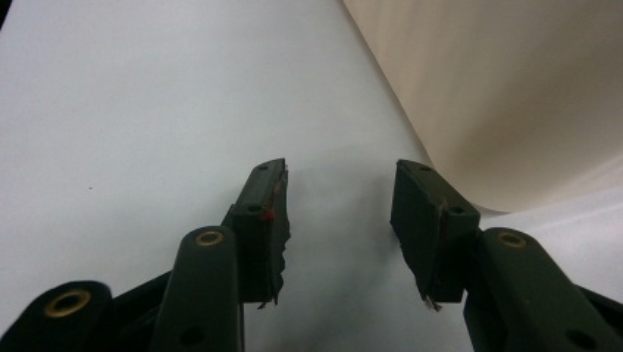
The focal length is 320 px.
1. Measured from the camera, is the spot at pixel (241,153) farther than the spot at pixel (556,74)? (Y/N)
Y.
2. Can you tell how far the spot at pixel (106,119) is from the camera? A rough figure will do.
152 millimeters.
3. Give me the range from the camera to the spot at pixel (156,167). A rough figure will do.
140 millimeters.
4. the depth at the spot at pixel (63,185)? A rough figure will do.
132 millimeters.
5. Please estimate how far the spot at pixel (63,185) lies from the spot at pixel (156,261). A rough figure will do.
54 millimeters.
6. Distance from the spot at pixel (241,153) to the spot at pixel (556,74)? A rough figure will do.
115 millimeters.
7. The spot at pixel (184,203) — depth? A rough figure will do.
132 millimeters.
